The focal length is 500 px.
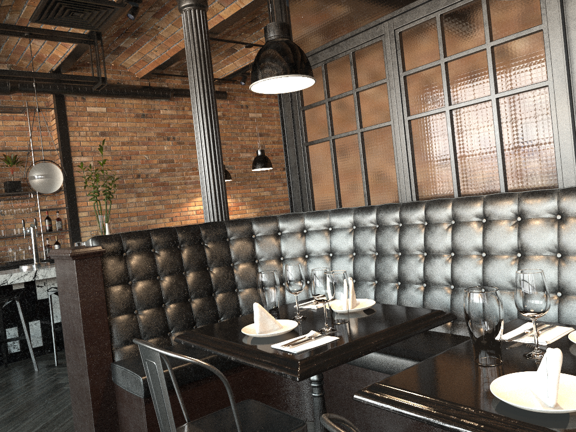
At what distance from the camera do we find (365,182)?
3758 millimetres

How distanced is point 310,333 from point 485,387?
0.78 m

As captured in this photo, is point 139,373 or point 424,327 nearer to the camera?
point 424,327

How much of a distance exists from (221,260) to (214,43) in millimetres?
4753

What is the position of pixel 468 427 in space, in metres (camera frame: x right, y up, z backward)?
(0.40, -0.46, -1.09)

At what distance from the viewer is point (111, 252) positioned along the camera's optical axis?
116 inches

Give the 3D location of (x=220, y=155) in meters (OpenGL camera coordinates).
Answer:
(-0.53, 0.48, -3.96)

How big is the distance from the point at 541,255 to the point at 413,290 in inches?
29.4

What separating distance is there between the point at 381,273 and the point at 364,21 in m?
1.87

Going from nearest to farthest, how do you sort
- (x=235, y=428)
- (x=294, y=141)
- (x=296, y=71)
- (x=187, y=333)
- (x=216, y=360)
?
(x=235, y=428)
(x=296, y=71)
(x=187, y=333)
(x=216, y=360)
(x=294, y=141)

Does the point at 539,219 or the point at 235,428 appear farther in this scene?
the point at 539,219

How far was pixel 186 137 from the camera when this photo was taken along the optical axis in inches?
324

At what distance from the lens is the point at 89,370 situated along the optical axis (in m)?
2.71

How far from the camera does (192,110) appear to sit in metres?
3.95

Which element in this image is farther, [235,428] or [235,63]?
[235,63]

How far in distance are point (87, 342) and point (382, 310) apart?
162 cm

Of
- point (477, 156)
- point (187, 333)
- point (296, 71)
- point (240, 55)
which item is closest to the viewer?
point (296, 71)

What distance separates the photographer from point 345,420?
1.06 metres

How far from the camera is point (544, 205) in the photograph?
231 centimetres

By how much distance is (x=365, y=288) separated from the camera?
312 cm

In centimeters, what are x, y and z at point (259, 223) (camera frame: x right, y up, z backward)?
(-20, -5, -346)

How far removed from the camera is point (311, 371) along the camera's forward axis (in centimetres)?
159

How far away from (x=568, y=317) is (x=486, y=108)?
1342 millimetres
